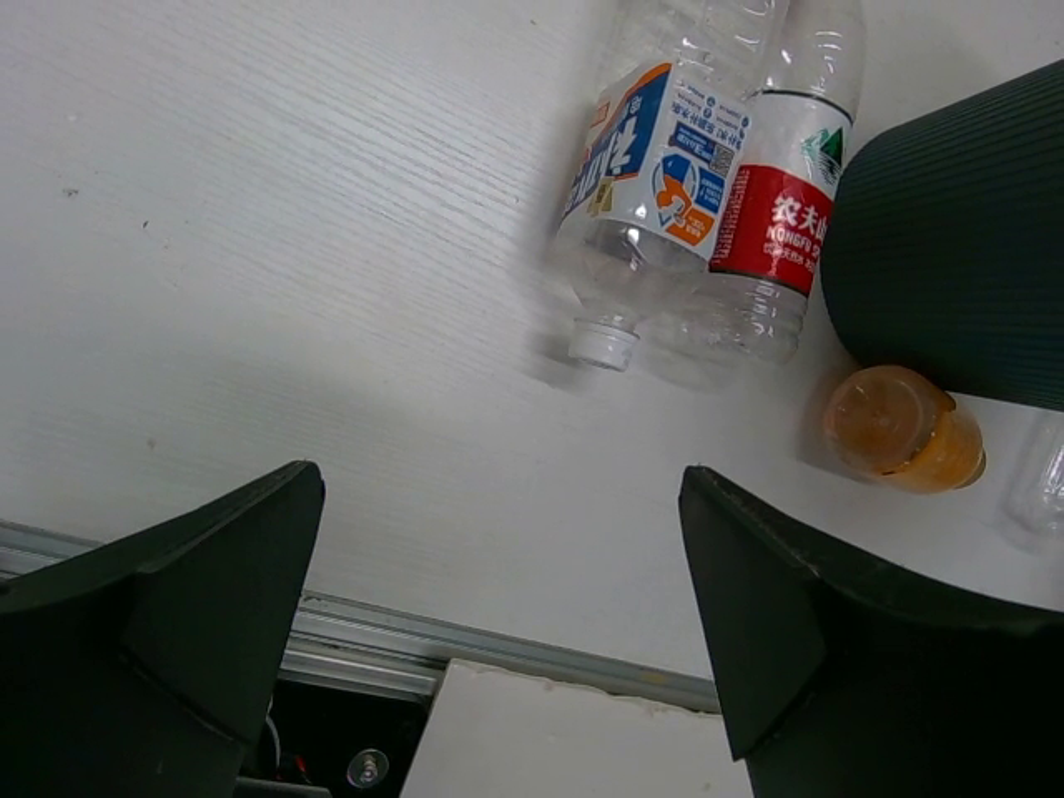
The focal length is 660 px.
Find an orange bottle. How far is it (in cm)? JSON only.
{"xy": [900, 431], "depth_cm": 34.9}
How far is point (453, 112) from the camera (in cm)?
30.6
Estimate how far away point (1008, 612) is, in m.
0.068
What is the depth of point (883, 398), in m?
0.361
